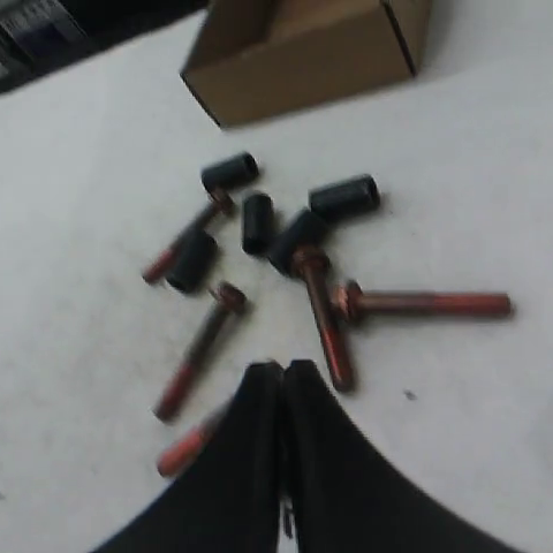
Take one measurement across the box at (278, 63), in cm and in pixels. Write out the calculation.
Actual size ≈ 14.9 cm
Opposite edges: (187, 63), (419, 63)
Size in pixels = 419 - 187 = 232 px
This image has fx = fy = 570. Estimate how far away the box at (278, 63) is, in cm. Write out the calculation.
Distance = focal length · actual size / size in pixels = 570 · 14.9 / 232 = 36.6 cm
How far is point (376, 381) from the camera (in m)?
0.231
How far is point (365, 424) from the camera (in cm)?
22.3
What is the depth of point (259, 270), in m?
0.305
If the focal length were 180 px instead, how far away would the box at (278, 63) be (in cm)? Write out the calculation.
Distance = focal length · actual size / size in pixels = 180 · 14.9 / 232 = 11.6 cm
